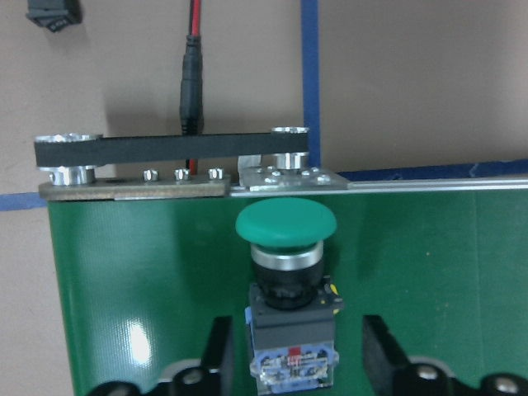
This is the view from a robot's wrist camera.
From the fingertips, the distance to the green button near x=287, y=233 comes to 5 cm.
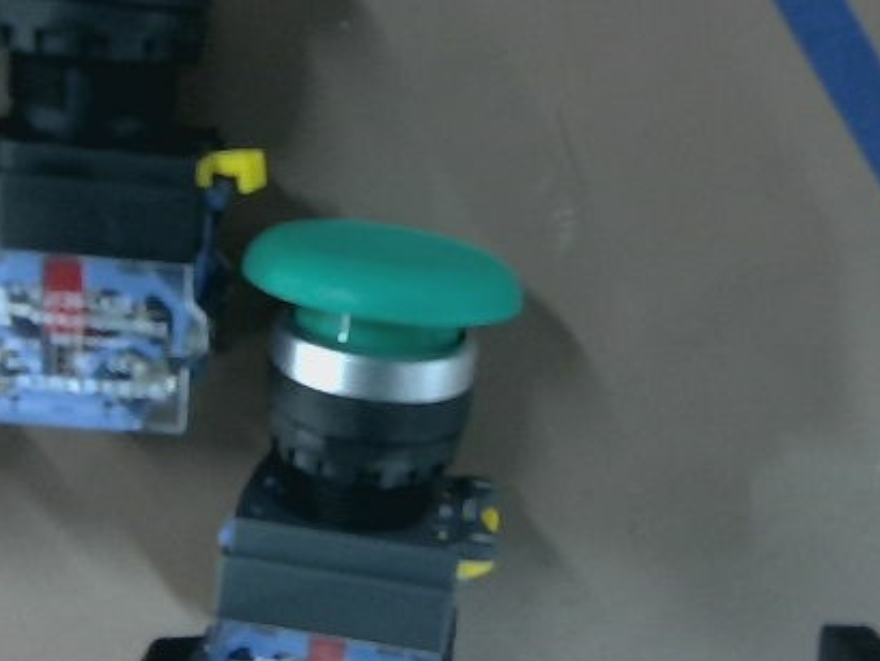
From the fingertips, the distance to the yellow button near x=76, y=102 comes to 11 cm.
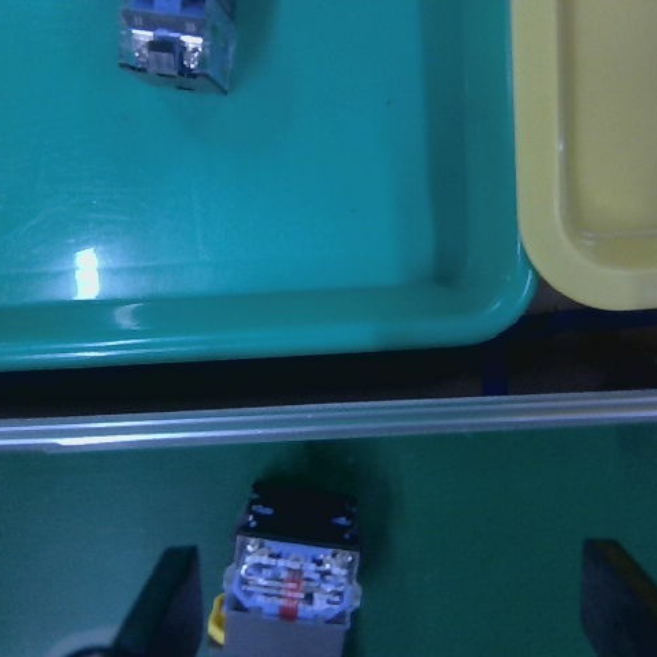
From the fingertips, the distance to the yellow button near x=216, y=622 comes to 7 cm.
